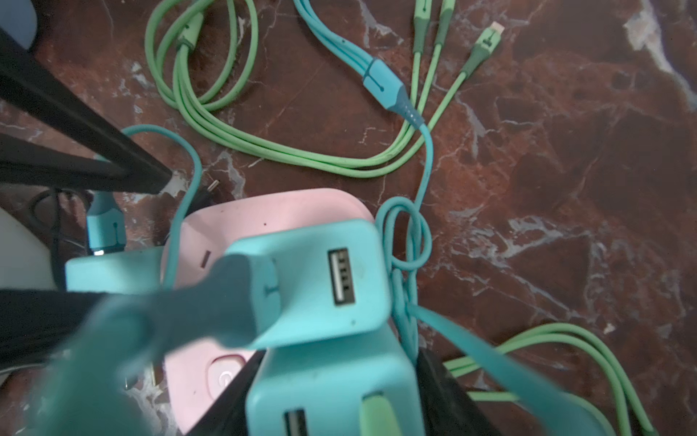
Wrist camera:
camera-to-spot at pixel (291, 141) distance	143 mm
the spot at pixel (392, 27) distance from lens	150 mm
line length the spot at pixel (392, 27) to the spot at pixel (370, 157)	78 mm
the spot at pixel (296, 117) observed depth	144 mm
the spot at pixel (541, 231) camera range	136 mm
